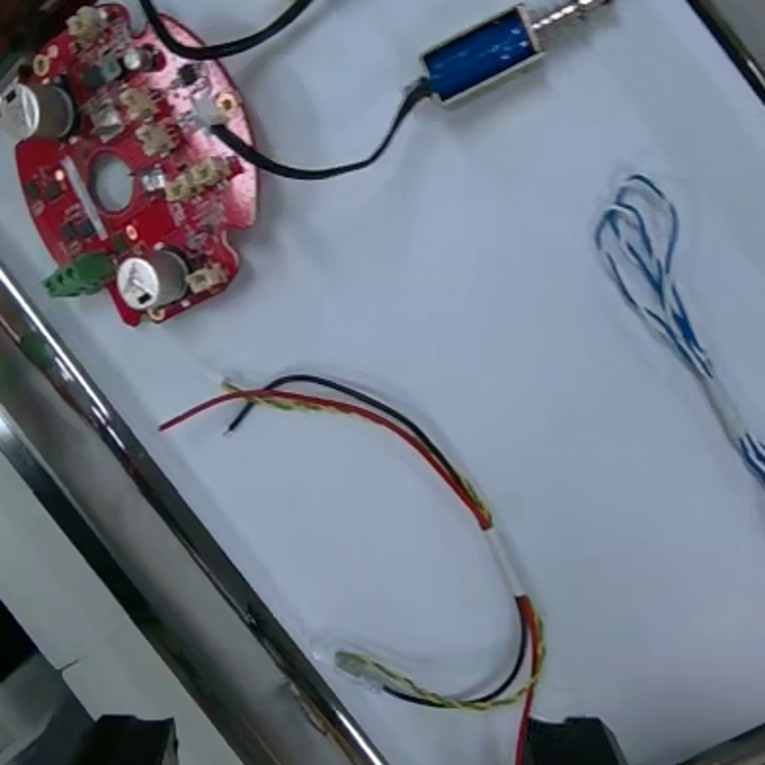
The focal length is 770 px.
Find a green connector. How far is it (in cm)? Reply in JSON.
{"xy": [88, 274], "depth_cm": 24.0}
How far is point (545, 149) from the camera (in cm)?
21.0
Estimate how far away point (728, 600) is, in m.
0.224
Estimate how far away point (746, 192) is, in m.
0.200
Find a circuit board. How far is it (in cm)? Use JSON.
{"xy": [133, 161], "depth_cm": 23.1}
